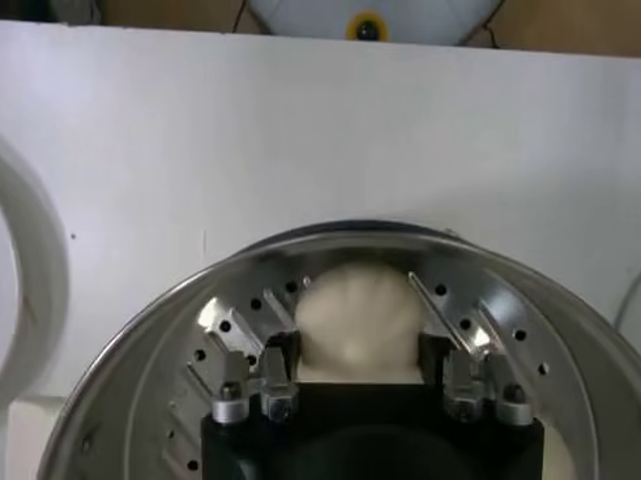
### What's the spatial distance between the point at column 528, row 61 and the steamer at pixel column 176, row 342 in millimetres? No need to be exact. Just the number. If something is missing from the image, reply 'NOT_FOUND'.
373

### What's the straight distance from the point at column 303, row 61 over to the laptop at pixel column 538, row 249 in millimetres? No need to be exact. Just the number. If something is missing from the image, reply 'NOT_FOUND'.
NOT_FOUND

